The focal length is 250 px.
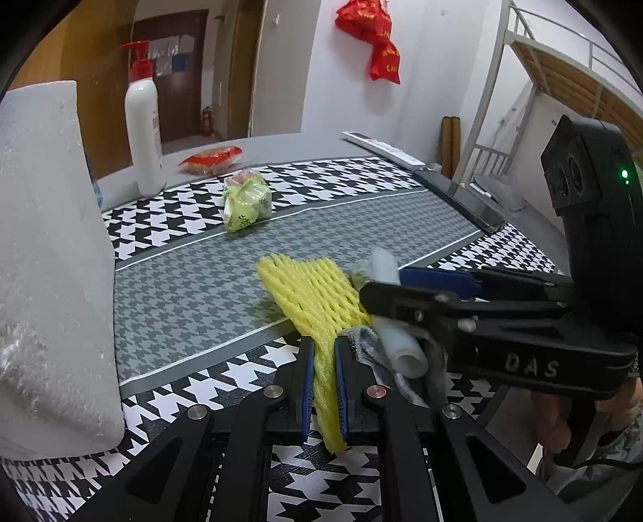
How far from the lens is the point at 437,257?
0.221 m

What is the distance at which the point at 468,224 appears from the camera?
287mm

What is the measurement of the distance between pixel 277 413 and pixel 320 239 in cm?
16.2

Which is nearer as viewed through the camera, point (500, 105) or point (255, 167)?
point (255, 167)

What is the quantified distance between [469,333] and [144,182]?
12.64 inches

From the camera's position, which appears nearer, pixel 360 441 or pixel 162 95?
pixel 360 441

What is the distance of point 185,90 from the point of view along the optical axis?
2220 millimetres

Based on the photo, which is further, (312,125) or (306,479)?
(312,125)

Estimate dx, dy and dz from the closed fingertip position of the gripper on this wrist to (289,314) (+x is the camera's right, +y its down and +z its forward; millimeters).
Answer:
(-18, -16, 0)

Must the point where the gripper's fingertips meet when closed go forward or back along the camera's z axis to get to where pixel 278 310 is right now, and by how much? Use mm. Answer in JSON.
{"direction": "forward", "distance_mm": 26}

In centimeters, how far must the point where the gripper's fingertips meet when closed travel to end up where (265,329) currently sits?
3.8

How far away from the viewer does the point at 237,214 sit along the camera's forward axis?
0.187 meters

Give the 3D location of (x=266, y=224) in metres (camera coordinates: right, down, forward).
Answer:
(-0.052, -0.050, 0.217)

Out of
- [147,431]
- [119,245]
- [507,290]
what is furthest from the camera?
[119,245]

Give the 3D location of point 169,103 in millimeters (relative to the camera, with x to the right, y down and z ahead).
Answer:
(-2083, -2384, 2212)

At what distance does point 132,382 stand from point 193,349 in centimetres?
4.6

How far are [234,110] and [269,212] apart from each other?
8.654 ft

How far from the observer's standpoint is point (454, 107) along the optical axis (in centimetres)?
157.0

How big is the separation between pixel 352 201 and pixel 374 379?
22.0 cm

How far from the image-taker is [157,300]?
14.5 centimetres

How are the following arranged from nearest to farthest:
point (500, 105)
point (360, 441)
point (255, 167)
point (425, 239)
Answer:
1. point (360, 441)
2. point (425, 239)
3. point (255, 167)
4. point (500, 105)

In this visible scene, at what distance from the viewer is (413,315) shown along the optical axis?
0.107 metres

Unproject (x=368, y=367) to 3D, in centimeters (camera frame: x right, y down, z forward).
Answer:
(1.8, 3.6, 9.6)

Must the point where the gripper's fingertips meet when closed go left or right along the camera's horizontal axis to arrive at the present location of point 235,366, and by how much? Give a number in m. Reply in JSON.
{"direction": "left", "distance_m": 0.049}

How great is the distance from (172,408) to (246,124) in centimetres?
279.3

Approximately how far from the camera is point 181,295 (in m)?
0.151

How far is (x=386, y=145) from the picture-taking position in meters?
0.424
